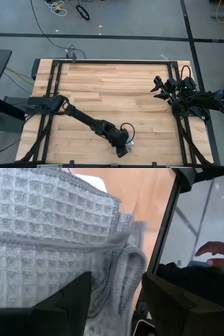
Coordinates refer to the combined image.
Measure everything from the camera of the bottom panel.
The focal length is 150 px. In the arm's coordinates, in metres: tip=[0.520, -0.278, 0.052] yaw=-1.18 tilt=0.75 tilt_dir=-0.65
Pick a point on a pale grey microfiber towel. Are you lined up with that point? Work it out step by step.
Pale grey microfiber towel: pixel (46, 228)
Going straight down, the gripper lands at: (109, 278)
Offset right in the picture ≈ -0.047 m
Offset up in the picture ≈ 0.033 m
Picture right, in the arm's axes = (cos(yaw), sin(yaw)) = (cos(-1.18), sin(-1.18)) = (0.381, -0.925)
Picture up, in the arm's axes = (-sin(yaw), cos(yaw)) = (0.925, 0.381)
Move = offset right * picture right + offset up * picture up = -0.047 * (0.381, -0.925) + 0.033 * (0.925, 0.381) = (0.013, 0.056) m
New position = tip + move = (0.520, -0.278) + (0.013, 0.056) = (0.533, -0.222) m
Distance to move = sqrt(0.013^2 + 0.056^2) = 0.057 m
Lined up (within 0.02 m)? 0.057 >= 0.02, so no
